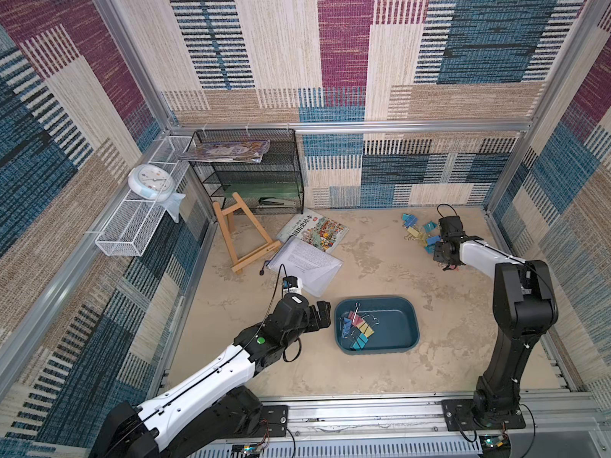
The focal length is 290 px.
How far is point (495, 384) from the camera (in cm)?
63.4
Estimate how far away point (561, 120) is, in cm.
85.6
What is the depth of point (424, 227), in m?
1.153
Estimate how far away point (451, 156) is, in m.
1.080
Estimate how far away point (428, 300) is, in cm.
96.5
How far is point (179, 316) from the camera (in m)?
0.990
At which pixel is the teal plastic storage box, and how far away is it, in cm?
(400, 334), 89.3 cm
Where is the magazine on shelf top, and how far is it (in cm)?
(253, 151), 88.3 cm
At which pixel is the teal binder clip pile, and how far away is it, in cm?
(430, 225), 110.6 cm
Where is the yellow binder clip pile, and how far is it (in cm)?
(413, 234), 113.3 cm
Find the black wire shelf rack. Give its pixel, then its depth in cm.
(276, 180), 113.9 cm
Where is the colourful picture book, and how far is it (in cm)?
(325, 233), 113.9 cm
